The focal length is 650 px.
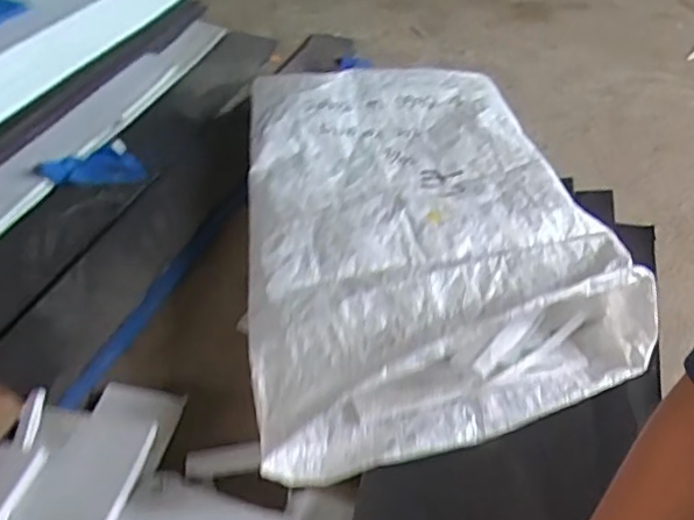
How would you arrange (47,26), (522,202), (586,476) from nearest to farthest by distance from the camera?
(586,476) → (522,202) → (47,26)

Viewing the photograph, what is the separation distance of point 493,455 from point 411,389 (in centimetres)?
11.9

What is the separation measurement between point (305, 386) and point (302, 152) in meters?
0.45

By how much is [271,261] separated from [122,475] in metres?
0.30

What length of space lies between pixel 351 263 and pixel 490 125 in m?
0.41

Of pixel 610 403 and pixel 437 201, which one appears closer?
pixel 610 403

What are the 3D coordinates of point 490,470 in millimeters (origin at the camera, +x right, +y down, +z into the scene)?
(155, 227, 682)

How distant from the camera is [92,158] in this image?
47.57 inches

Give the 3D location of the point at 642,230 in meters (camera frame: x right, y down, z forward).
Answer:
(0.485, -0.048, 1.017)

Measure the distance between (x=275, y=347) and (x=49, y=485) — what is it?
0.901ft

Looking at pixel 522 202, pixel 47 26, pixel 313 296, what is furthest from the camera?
pixel 47 26

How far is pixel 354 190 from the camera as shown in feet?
3.13

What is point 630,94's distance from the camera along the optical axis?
147.1cm

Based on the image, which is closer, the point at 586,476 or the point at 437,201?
the point at 586,476

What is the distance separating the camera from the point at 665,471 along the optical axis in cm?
34.6

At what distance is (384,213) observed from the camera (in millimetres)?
874

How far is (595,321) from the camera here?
809mm

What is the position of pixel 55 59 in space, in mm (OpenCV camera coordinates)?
(-510, -354, 1213)

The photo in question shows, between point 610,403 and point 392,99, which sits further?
point 392,99

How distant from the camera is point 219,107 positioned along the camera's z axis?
1429mm

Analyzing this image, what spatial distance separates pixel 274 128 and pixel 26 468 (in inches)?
23.64

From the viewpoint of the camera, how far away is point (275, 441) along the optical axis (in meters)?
0.65

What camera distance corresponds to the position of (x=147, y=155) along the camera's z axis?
1451 millimetres
